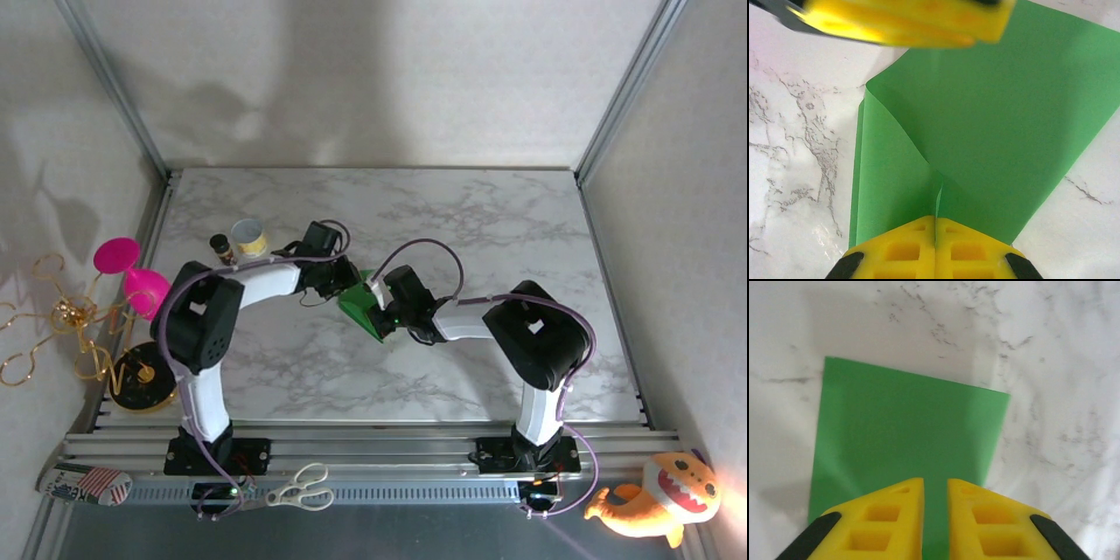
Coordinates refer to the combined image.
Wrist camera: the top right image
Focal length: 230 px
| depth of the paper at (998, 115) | 10 centimeters |
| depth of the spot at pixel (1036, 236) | 9 centimeters |
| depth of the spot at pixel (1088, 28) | 11 centimeters |
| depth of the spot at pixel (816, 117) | 12 centimeters |
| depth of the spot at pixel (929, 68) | 12 centimeters |
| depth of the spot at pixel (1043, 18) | 11 centimeters |
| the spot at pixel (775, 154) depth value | 12 centimeters |
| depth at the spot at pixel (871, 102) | 12 centimeters |
